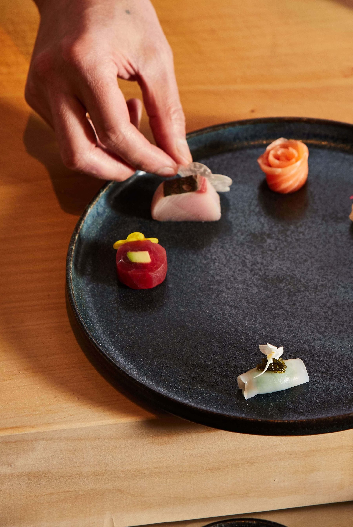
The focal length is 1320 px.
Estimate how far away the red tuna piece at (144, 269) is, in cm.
82.8
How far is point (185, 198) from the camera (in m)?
0.873
